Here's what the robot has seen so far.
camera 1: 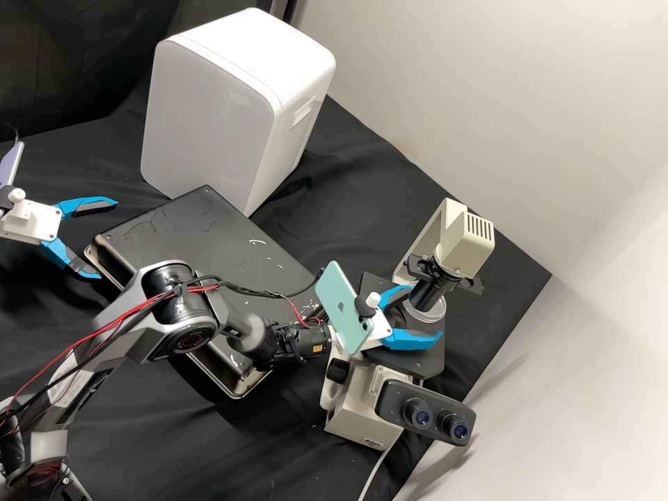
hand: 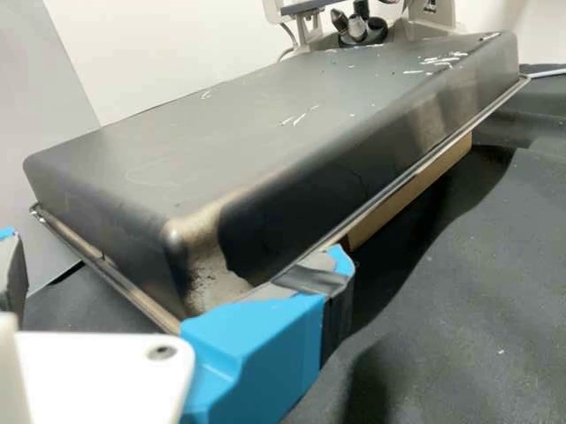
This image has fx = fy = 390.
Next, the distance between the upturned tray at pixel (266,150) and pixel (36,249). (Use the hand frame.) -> 0.277 m.
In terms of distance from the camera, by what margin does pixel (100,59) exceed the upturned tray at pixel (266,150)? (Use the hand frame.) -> 0.819 m.
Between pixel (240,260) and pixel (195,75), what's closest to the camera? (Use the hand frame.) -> Pixel (240,260).
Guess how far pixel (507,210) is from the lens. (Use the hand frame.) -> 0.299 m.
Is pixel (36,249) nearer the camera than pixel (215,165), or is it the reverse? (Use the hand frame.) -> Pixel (215,165).
